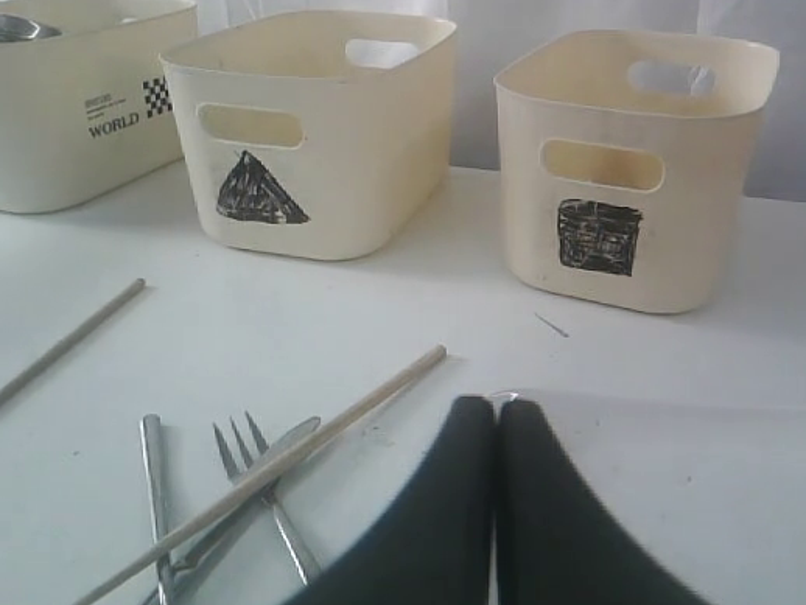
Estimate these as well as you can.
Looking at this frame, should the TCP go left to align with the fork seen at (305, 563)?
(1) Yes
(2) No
(1) Yes
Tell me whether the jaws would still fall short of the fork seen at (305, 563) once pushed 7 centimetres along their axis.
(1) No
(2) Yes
(2) Yes
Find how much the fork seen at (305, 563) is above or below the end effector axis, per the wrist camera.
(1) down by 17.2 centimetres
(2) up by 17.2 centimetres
(1) down by 17.2 centimetres
